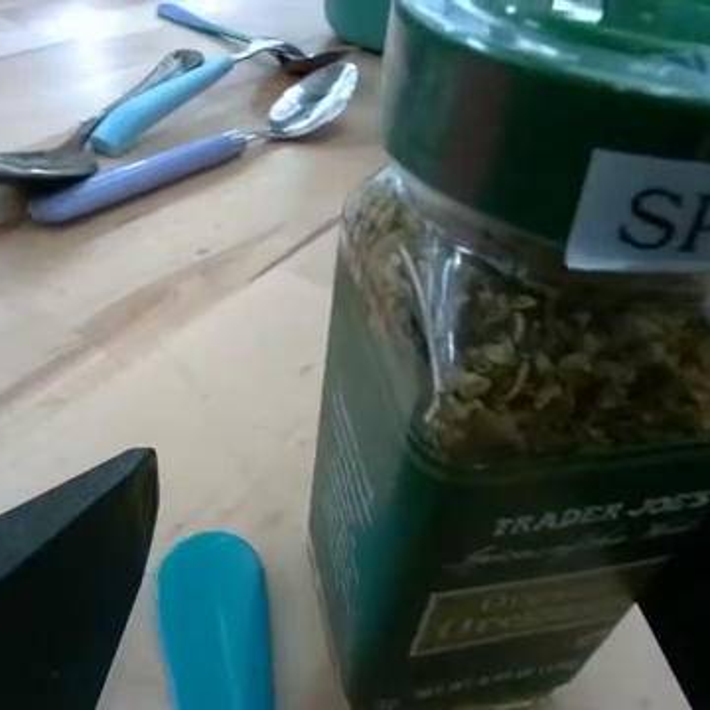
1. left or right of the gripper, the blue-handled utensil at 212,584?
left
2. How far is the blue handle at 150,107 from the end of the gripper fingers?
approximately 22.1 centimetres
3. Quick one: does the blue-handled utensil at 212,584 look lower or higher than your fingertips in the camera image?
lower
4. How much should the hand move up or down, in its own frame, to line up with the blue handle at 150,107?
6.5 centimetres up
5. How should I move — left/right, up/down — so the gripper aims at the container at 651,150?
1.3 centimetres to the right, 5.4 centimetres up
